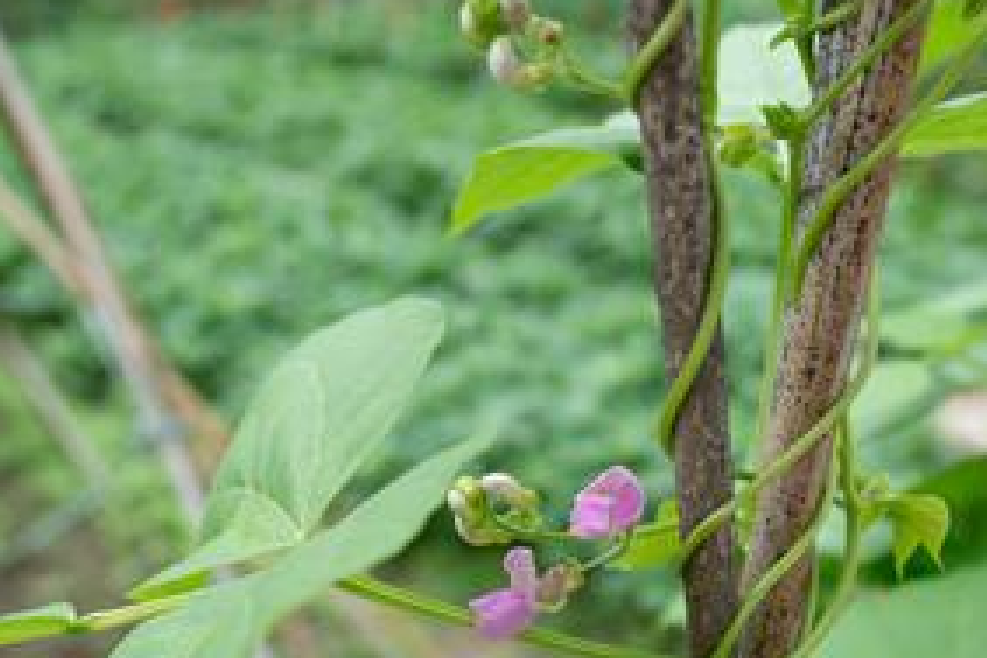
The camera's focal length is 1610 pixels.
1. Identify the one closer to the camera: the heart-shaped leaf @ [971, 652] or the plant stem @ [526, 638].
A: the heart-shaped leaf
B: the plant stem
B: the plant stem
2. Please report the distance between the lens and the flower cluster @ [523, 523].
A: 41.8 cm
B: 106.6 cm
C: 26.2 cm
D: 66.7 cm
C: 26.2 cm
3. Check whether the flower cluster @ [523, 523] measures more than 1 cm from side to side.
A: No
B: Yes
B: Yes
